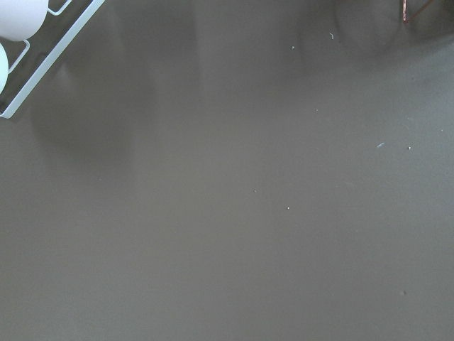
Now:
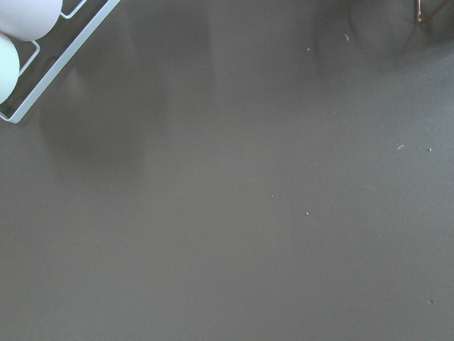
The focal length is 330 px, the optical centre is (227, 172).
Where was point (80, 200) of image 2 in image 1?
[71, 193]
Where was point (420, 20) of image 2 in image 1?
[405, 19]
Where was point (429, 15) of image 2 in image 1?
[414, 14]
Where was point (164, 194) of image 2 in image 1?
[151, 188]
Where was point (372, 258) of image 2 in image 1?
[350, 252]
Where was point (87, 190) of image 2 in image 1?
[78, 184]
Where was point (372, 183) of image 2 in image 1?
[352, 180]
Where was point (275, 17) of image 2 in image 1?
[261, 14]
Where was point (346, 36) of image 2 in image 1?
[331, 34]
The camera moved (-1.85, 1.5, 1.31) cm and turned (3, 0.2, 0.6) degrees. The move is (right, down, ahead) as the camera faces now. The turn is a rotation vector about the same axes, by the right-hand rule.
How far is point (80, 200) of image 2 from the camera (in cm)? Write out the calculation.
In image 1: (71, 193)
Lens distortion: small
With the camera's turn undone = (71, 193) rotated by (-3, -0.2, -0.6) degrees = (69, 212)
Shift in y = 212 - 200 = 12 px
Pixels from centre = 212 - 172 = 40 px
Depth = (focal length * move down - pixels from centre * move ahead) / shift = (330 * 1.5 - 40 * 1.31) / 12 = (495 - 52.4) / 12 = 442.6 / 12 = 36.9 cm
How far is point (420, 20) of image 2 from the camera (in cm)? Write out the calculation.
In image 1: (405, 19)
Lens distortion: small
With the camera's turn undone = (405, 19) rotated by (-3, -0.2, -0.6) degrees = (398, 38)
Shift in x = 398 - 420 = -22 px
Pixels from centre = 398 - 227 = 171 px
Depth = (focal length * move right - pixels from centre * move ahead) / shift = (330 * (-1.85) - 171 * 1.31) / (-22) = (-610.5 - 224.01) / (-22) = -834.51 / (-22) = 37.9 cm
